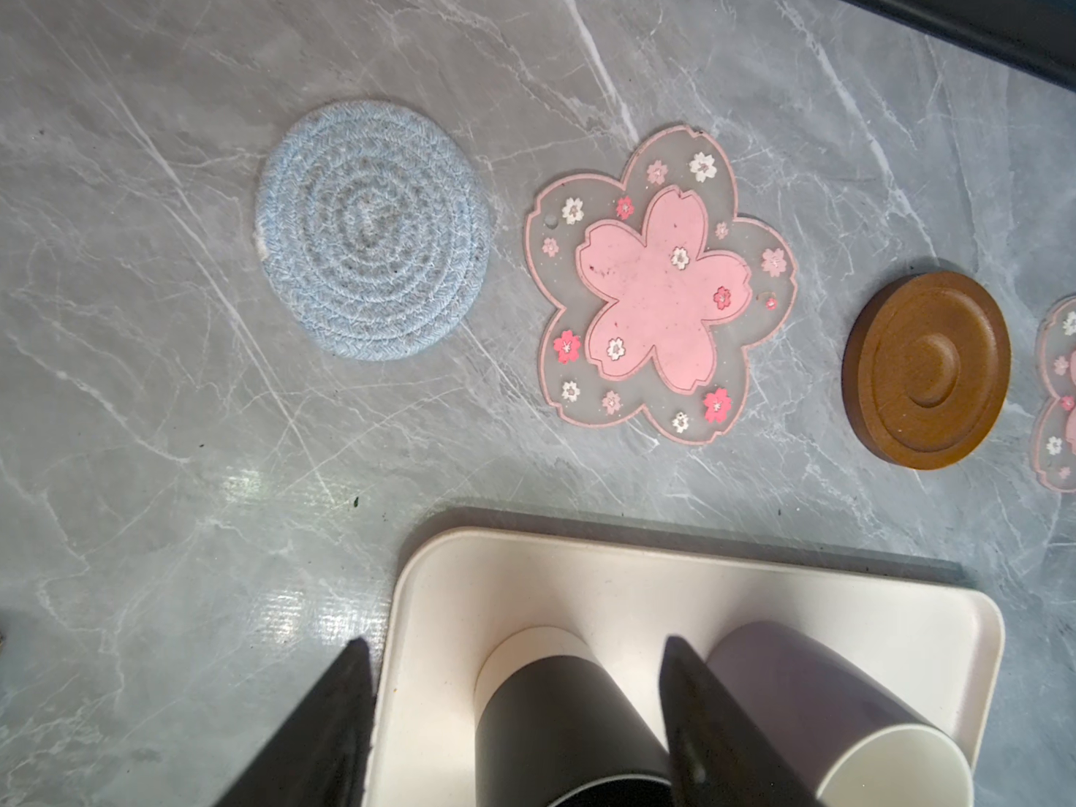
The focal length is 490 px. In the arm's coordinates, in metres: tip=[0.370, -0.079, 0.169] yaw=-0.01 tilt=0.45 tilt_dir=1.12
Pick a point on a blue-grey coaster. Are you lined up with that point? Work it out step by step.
Blue-grey coaster: at (371, 202)
Going straight down, the gripper lands at: (450, 475)
Offset right in the image ~ -0.034 m
Offset up in the image ~ 0.122 m
Image right, in the arm's axes = (cos(yaw), sin(yaw)) = (cos(-0.01), sin(-0.01)) = (1.000, -0.010)
Image up, in the arm's axes = (-sin(yaw), cos(yaw)) = (0.010, 1.000)
Move = offset right * image right + offset up * image up = -0.034 * (1.000, -0.010) + 0.122 * (0.010, 1.000) = (-0.033, 0.122) m
New position = tip + move = (0.370, -0.079) + (-0.033, 0.122) = (0.337, 0.043) m
Distance to move = sqrt((-0.033)**2 + 0.122**2) = 0.126 m
Lined up (within 0.02 m)? 0.126 >= 0.02, so no
